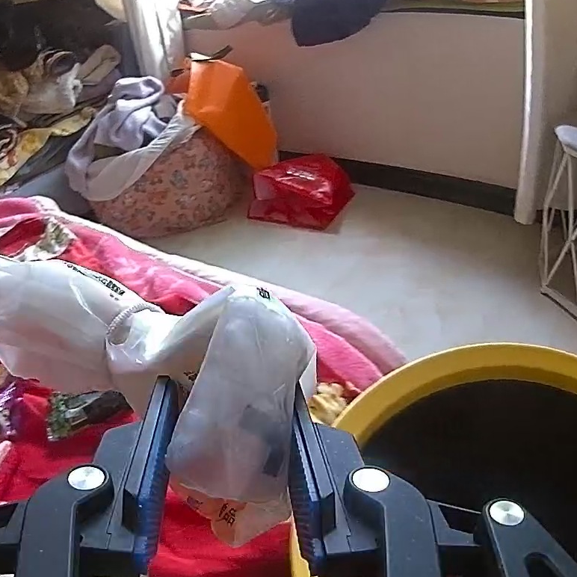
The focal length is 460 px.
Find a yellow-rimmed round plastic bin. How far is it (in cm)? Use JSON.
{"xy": [536, 427], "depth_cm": 27.9}
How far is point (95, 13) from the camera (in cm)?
169.2
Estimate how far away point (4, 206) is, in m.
0.797
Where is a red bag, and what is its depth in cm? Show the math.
Position in the image: (307, 190)
Edge pixels: (253, 182), (352, 196)
Span in pixels = sqrt((352 - 253)^2 + (196 - 182)^2) = 100 px
Real span: about 35.4 cm
Distance = focal length * real span / span in pixels = 460 * 35.4 / 100 = 162.8 cm
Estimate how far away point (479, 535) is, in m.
0.061
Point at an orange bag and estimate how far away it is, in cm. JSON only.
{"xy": [224, 103], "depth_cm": 146.3}
